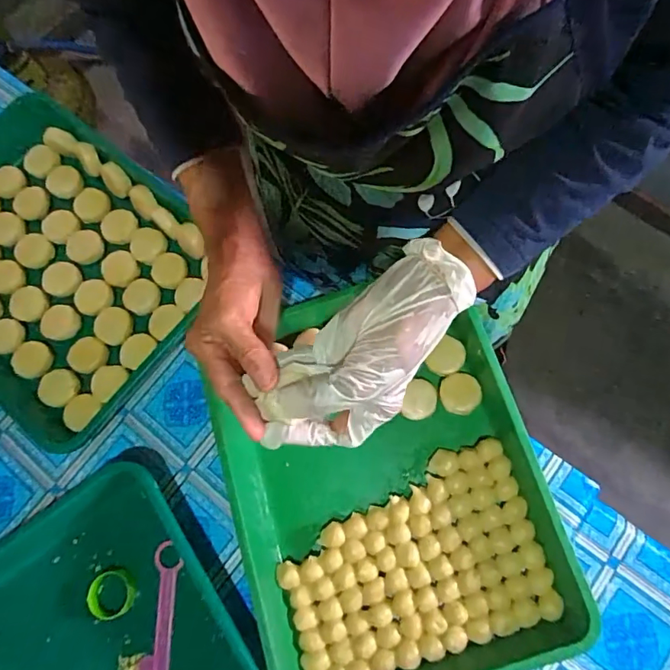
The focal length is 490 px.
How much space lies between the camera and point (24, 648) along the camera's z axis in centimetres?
48.2

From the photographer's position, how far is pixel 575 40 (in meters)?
0.207

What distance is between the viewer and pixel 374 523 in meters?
0.463

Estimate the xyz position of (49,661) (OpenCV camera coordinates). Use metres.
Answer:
(-0.263, 0.304, 0.474)

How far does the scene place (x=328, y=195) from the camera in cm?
42.3

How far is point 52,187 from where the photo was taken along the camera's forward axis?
1.976 ft

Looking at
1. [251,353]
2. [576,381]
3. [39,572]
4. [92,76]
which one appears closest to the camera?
[251,353]

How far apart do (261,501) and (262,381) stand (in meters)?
0.176

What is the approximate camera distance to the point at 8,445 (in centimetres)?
54.7

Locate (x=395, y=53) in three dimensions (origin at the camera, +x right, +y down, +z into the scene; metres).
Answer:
(0.025, -0.110, 0.193)

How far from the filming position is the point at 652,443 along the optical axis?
1.121m

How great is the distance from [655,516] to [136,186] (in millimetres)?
1207

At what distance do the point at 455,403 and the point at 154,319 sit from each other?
33.0cm

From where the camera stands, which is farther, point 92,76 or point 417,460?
point 92,76

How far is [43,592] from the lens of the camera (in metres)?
0.492

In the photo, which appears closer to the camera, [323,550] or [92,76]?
[323,550]

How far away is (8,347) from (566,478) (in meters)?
0.593

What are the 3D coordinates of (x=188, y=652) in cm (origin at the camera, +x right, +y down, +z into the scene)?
(-13.2, 29.0, 45.7)

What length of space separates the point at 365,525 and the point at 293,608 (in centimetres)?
9.7

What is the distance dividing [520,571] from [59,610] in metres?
0.434

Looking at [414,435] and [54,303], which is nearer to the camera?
[414,435]

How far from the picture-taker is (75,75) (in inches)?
57.61

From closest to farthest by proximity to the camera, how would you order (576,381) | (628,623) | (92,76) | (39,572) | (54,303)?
(628,623) < (39,572) < (54,303) < (576,381) < (92,76)
